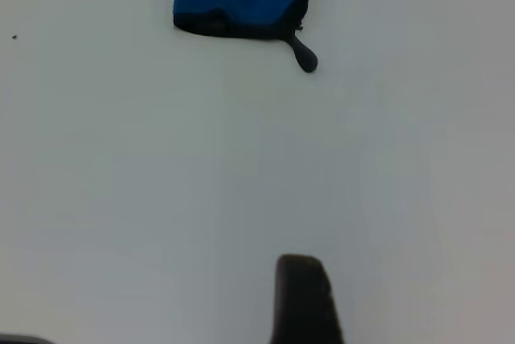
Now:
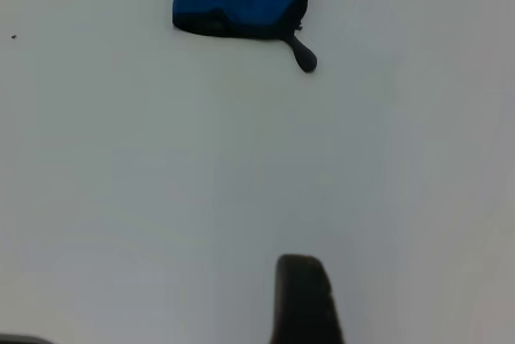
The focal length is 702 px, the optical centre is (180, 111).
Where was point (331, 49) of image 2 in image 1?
[332, 48]
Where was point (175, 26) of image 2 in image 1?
[175, 25]
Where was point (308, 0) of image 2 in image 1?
[309, 0]
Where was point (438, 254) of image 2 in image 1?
[438, 254]
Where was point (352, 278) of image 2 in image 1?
[352, 278]
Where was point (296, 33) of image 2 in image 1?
[297, 33]
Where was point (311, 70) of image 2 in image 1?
[312, 69]
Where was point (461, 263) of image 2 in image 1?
[461, 263]
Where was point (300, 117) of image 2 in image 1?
[300, 117]
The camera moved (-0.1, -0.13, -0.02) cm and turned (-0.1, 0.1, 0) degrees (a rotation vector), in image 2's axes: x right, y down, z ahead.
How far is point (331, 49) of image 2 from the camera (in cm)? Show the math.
In image 1: (332, 48)
Lens distortion: small
Without the rotation = (332, 48) rotated by (0.1, -0.1, 0) degrees = (331, 47)
Parallax in y = 47 - 49 = -2 px, too small to triangulate
Depth by eye ≈ 58.6 cm
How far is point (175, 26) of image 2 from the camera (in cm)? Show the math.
In image 1: (175, 25)
Lens distortion: small
Without the rotation = (175, 25) rotated by (0.1, -0.1, 0) degrees = (174, 24)
Parallax in y = 24 - 26 = -2 px, too small to triangulate
Depth by eye ≈ 60.0 cm
